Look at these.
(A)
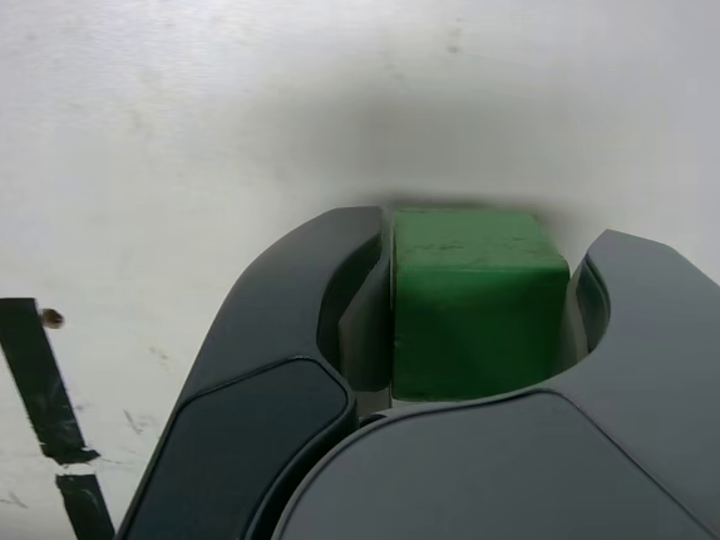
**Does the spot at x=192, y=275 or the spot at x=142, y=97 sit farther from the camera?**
The spot at x=192, y=275

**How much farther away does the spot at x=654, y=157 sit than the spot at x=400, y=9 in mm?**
25 millimetres

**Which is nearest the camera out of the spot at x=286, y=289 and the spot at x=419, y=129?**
The spot at x=286, y=289

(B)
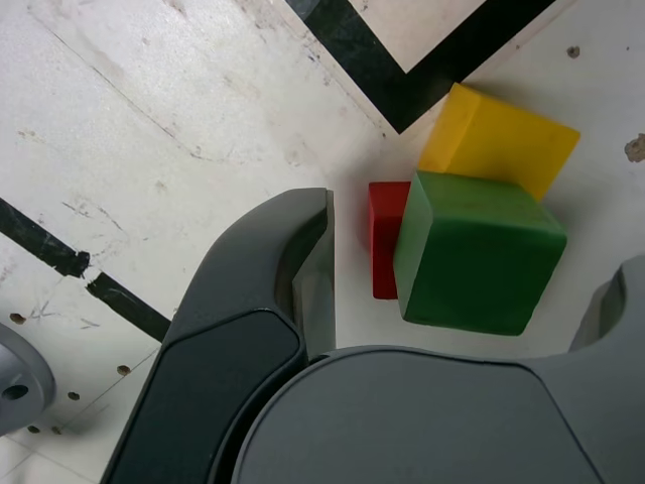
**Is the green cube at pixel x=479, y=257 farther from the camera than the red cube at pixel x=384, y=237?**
No

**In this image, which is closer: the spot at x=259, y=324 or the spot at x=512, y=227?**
The spot at x=259, y=324

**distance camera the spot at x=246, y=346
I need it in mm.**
71 millimetres

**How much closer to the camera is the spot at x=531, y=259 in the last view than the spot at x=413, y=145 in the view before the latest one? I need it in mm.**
58 millimetres

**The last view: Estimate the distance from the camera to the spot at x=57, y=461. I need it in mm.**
316 millimetres

